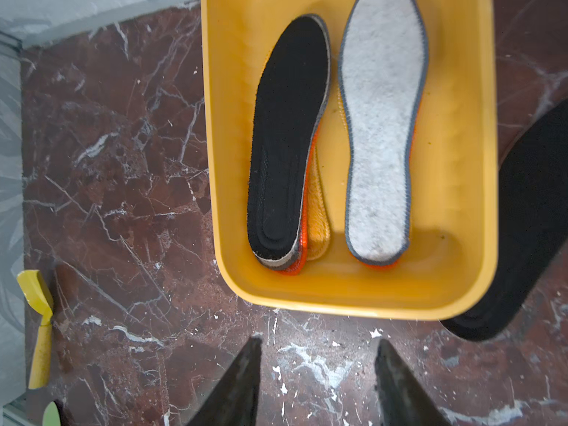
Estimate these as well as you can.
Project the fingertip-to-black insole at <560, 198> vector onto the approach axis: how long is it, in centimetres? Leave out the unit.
13.4
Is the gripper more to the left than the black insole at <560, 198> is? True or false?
true
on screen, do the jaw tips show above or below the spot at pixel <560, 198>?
below
